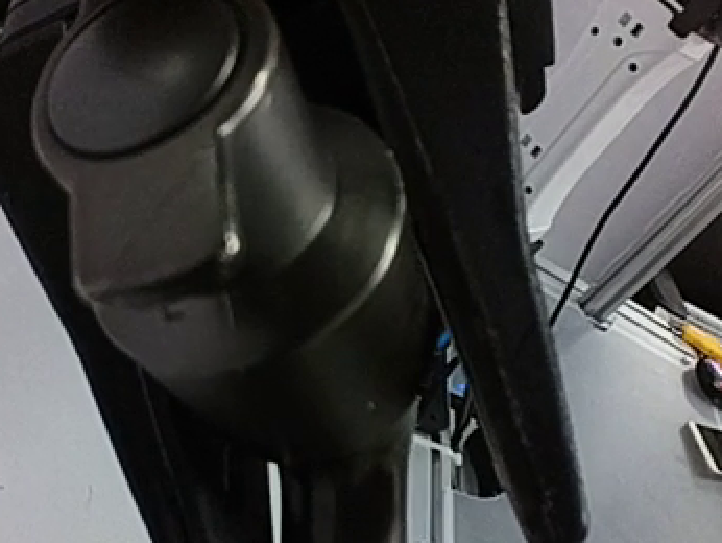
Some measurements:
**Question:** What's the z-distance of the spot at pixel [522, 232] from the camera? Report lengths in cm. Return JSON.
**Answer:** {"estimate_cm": 7.0}

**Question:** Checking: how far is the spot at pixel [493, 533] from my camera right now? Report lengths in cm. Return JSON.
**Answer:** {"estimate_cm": 50.4}

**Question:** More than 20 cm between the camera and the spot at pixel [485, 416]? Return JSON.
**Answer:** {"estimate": false}

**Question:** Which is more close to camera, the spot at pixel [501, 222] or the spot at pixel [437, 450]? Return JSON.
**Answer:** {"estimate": "spot at pixel [501, 222]"}

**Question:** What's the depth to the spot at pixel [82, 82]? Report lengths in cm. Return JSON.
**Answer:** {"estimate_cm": 5.5}

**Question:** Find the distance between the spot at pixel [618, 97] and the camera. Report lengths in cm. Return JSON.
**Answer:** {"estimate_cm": 42.0}

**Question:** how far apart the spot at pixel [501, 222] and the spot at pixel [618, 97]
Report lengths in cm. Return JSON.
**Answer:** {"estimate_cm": 39.4}

